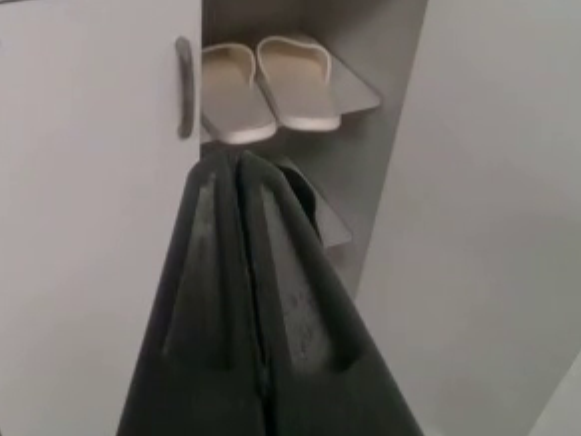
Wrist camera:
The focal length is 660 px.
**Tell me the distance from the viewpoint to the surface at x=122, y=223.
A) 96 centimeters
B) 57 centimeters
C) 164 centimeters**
B

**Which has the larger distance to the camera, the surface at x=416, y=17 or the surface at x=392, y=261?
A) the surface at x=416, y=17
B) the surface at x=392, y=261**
B

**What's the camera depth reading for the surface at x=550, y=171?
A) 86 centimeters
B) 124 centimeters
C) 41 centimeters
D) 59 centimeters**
D

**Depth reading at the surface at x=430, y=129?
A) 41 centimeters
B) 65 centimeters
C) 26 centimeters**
B

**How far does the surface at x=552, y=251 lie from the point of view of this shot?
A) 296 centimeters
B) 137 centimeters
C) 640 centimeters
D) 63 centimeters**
D

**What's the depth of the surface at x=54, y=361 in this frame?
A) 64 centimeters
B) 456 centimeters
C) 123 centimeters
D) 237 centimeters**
A

